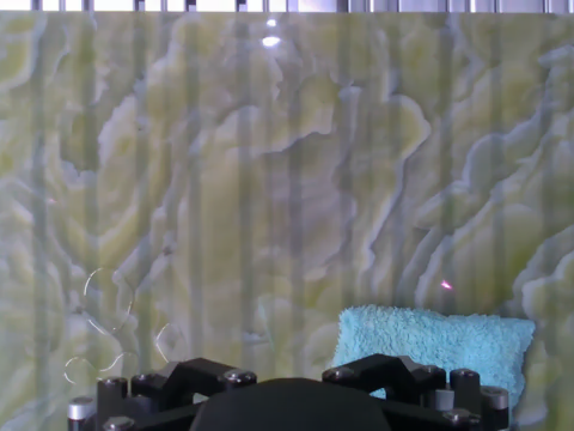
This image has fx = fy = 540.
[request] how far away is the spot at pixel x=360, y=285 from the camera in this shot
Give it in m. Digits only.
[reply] 0.422
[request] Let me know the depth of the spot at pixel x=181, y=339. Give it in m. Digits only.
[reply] 0.423
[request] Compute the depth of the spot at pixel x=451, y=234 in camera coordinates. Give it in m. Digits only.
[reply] 0.422
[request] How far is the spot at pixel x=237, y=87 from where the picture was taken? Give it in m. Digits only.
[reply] 0.421
